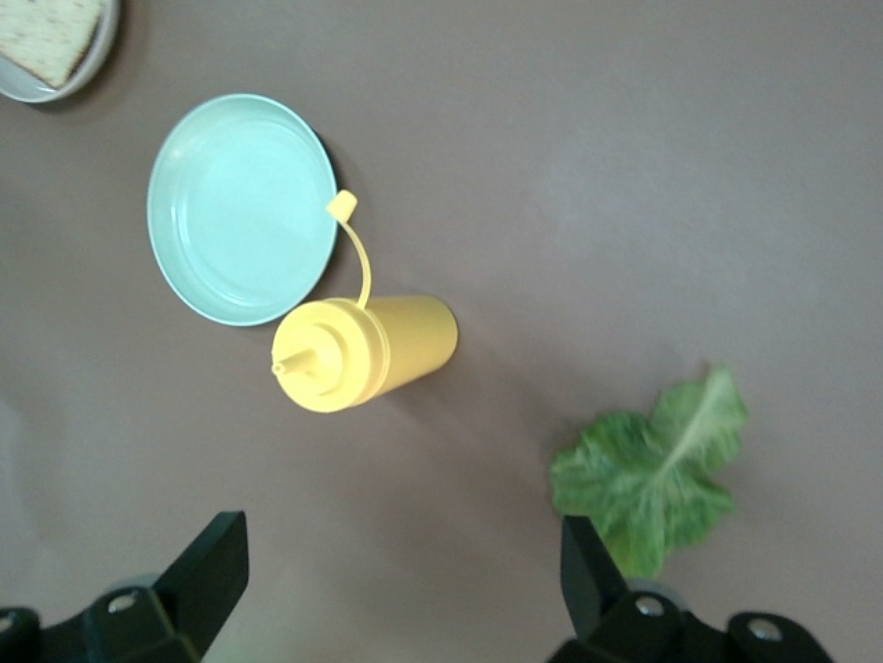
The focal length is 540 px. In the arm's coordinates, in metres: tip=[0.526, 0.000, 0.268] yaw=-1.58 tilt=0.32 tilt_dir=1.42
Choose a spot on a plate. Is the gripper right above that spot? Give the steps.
Plate: at (243, 231)
Where the gripper would land: (533, 384)
Gap right in the image ~ -0.262 m
Gap up in the image ~ 0.132 m
Image right, in the arm's axes = (cos(yaw), sin(yaw)) = (cos(-1.58), sin(-1.58)) = (-0.009, -1.000)
Image up, in the arm's axes = (-sin(yaw), cos(yaw)) = (1.000, -0.009)
Move = gap right * image right + gap up * image up = -0.262 * (-0.009, -1.000) + 0.132 * (1.000, -0.009) = (0.134, 0.261) m
Target = tip + move = (0.526, 0.000) + (0.134, 0.261) = (0.660, 0.261) m
Distance to move = sqrt(0.134**2 + 0.261**2) = 0.293 m
Lined up (within 0.02 m)? 0.293 >= 0.02, so no
